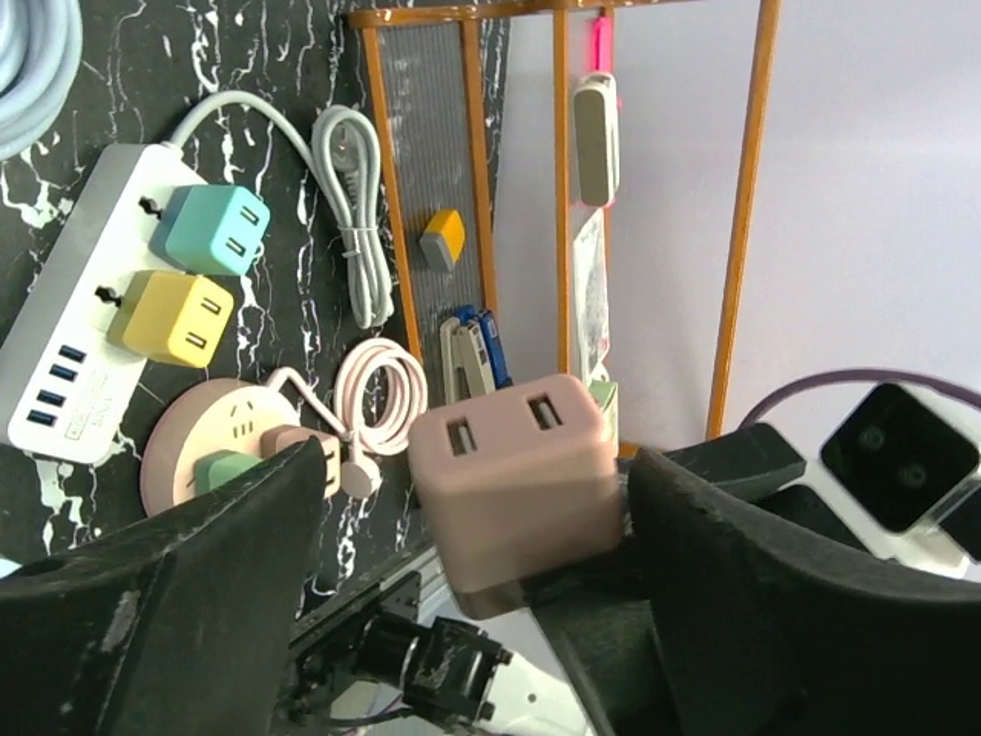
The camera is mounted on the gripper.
Is the width of the yellow plug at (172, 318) shorter than 1.2 in?
A: No
B: Yes
A
Tell me the move, in the camera's own directions (left/right, up/down, forward/back), that brings the yellow plug at (172, 318) to where the white power strip at (69, 382) is.
A: right: 1.9 in, down: 1.2 in, forward: 0.0 in
B: left: 1.9 in, down: 1.2 in, forward: 0.0 in
C: right: 1.9 in, up: 1.2 in, forward: 0.0 in
D: left: 1.9 in, up: 1.2 in, forward: 0.0 in
B
